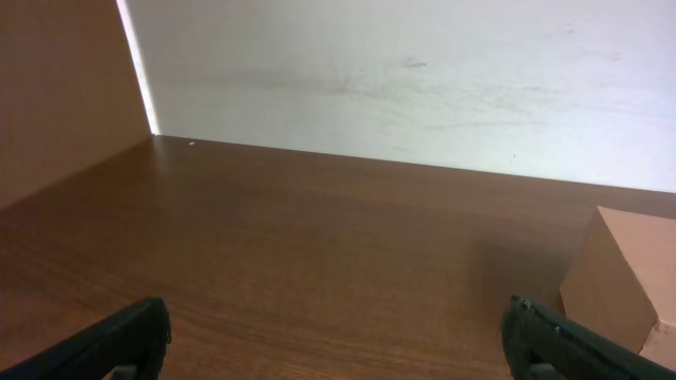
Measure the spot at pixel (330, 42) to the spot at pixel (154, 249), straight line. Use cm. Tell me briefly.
Best guess: 40.8 centimeters.
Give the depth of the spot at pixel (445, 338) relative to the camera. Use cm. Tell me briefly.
Maybe 29.8 centimeters.
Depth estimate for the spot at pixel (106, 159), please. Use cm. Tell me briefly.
Estimated at 61.3 centimeters.
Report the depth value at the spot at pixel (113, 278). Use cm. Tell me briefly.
The camera is 35.2 centimeters from the spot at pixel (113, 278).
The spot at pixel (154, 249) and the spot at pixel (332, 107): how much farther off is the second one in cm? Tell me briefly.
The spot at pixel (332, 107) is 22.3 centimeters farther back.
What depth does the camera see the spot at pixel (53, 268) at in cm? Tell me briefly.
It's roughly 36.3 centimeters from the lens.
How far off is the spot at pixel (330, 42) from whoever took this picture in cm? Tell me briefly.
Roughly 56.6 centimeters.
